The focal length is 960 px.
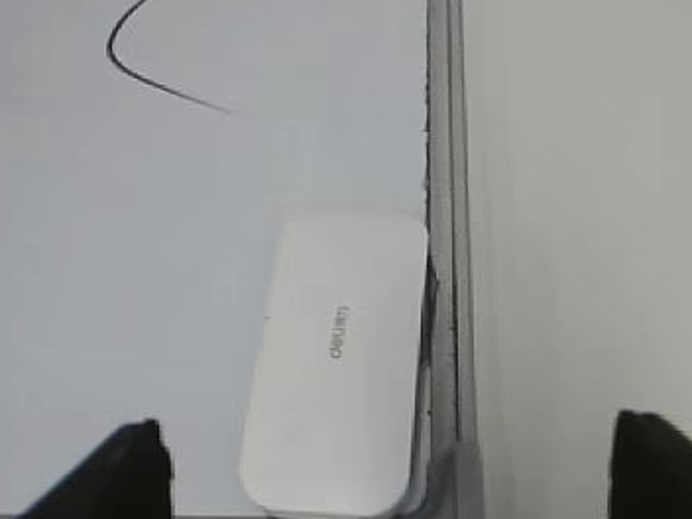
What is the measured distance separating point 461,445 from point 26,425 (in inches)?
6.65

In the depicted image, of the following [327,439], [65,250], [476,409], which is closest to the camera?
[327,439]

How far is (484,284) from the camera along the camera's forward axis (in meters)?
0.41

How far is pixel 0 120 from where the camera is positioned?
48.3 cm

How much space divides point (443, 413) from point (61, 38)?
0.967 feet

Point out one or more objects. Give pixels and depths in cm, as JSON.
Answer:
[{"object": "eraser", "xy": [335, 372], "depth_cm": 34.6}]

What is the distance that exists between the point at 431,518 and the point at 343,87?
22.9cm

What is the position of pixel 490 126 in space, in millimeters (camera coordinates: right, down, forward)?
(69, -64, 462)

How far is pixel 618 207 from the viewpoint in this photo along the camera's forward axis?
42.8 cm

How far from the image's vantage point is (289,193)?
44.3 cm

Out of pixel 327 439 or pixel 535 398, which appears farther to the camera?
pixel 535 398

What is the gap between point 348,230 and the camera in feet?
1.27

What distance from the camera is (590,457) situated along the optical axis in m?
0.36

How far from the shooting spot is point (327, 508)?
0.32 meters

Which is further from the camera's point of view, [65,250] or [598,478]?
[65,250]

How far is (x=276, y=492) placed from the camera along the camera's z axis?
32.3cm

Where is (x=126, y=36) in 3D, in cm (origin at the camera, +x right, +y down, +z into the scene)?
(-11.4, -11.6, 51.5)

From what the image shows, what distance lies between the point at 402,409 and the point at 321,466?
0.113 feet
